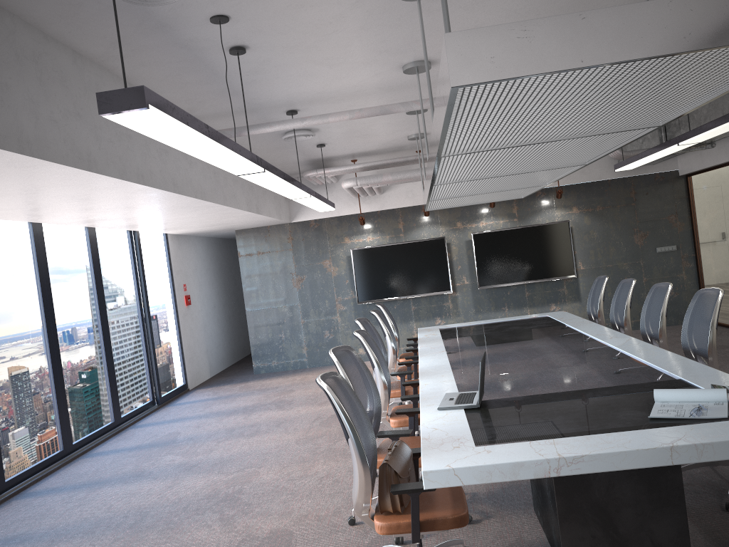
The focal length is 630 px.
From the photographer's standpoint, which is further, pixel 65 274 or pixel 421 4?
pixel 65 274

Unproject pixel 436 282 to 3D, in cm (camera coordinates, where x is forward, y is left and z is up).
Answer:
(1061, -121, -15)

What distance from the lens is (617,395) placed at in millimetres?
3708

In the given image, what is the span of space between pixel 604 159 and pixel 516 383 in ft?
23.8

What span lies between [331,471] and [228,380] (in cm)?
580

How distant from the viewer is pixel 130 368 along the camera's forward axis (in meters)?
8.55

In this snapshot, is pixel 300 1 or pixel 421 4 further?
pixel 421 4

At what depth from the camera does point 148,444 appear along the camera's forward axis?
23.1 ft

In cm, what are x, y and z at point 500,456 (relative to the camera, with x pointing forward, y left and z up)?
(290, -63, -84)

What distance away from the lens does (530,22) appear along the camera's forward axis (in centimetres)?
221

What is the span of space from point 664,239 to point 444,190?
231 inches

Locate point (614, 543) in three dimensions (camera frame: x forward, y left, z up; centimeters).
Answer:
(315, -125, -135)

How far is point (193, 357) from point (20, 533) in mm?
5844

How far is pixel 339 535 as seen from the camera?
13.2 ft

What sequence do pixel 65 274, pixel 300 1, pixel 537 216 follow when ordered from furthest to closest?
pixel 537 216 → pixel 65 274 → pixel 300 1

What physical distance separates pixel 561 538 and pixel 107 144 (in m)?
3.83

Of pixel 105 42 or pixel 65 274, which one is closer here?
pixel 105 42

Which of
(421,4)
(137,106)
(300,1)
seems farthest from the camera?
(421,4)

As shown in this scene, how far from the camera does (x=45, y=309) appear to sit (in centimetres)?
678

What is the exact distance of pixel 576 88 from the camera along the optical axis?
8.53ft

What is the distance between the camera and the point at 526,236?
10471 millimetres

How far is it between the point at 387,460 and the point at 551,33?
6.76ft

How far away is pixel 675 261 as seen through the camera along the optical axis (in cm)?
1041
